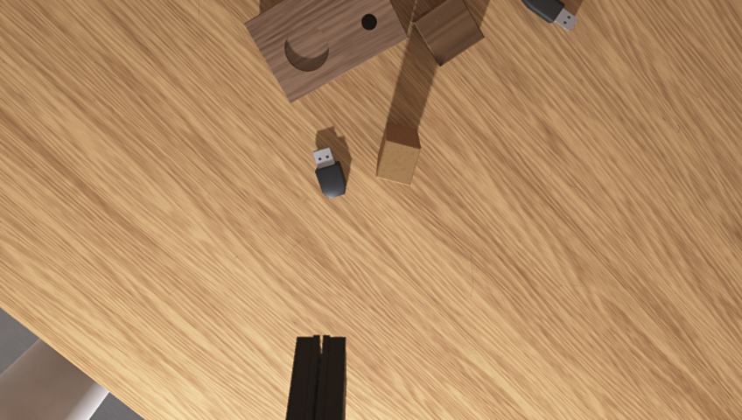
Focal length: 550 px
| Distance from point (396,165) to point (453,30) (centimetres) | 8.3 |
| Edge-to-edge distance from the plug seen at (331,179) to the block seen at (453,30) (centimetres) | 8.7 |
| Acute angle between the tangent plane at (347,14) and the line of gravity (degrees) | 90 |
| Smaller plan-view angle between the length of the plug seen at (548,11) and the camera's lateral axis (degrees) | 32 |
